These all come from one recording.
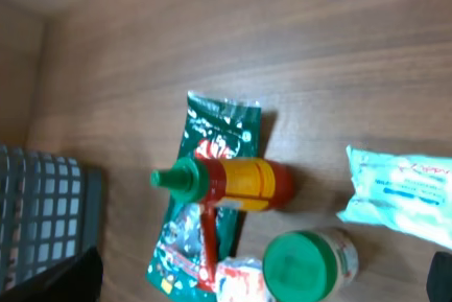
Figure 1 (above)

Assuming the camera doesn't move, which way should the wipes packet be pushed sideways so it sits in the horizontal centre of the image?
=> left
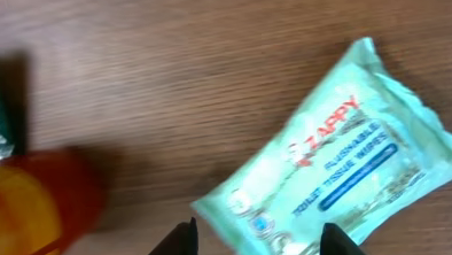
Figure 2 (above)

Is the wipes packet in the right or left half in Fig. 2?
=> right
